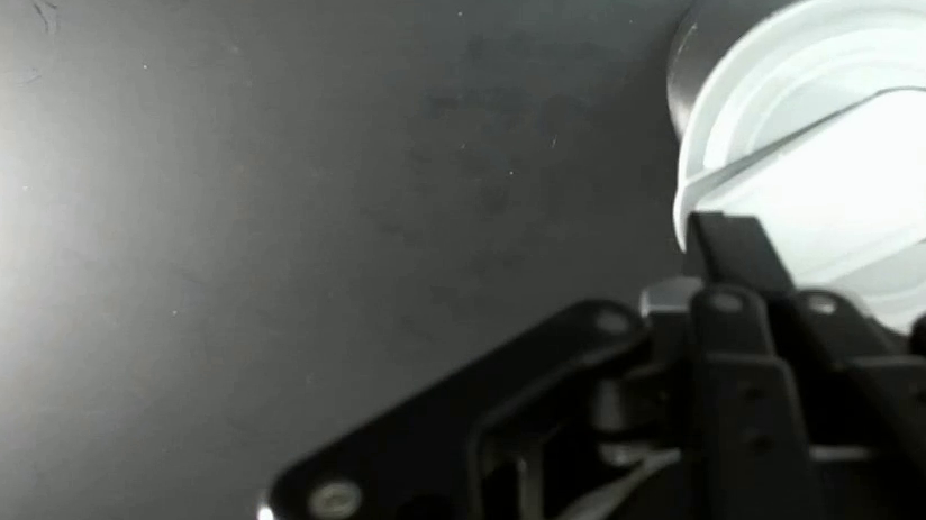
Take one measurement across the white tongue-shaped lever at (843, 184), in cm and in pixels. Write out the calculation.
True size ≈ 3.5 cm
Opposite edges: (815, 127), (882, 259)
Apparent size = sqrt((882 - 815)^2 + (259 - 127)^2) = 148 px
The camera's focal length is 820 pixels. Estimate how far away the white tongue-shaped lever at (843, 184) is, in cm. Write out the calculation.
Distance from the camera = focal length * true size / apparent size = 820 * 3.5 / 148 = 19.4 cm
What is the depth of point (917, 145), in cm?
18.5
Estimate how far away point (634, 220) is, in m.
0.451
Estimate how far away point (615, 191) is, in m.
0.448
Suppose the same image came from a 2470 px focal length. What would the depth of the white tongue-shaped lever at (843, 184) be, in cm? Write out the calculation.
Distance from the camera = focal length * true size / apparent size = 2470 * 3.5 / 148 = 58.4 cm
